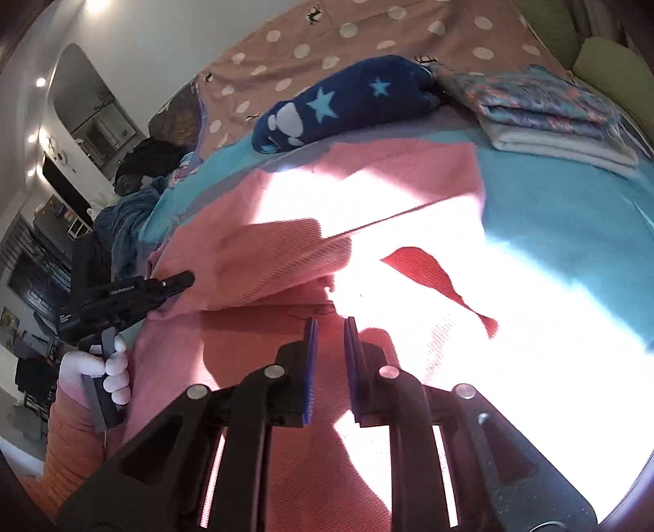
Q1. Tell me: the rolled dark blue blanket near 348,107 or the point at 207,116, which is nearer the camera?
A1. The rolled dark blue blanket near 348,107.

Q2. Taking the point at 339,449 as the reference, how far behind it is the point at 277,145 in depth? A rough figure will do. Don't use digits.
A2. Three hundred thirty-three millimetres.

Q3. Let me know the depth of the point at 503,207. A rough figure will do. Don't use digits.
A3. One hundred forty-five millimetres.

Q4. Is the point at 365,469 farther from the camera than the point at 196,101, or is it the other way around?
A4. The point at 196,101.

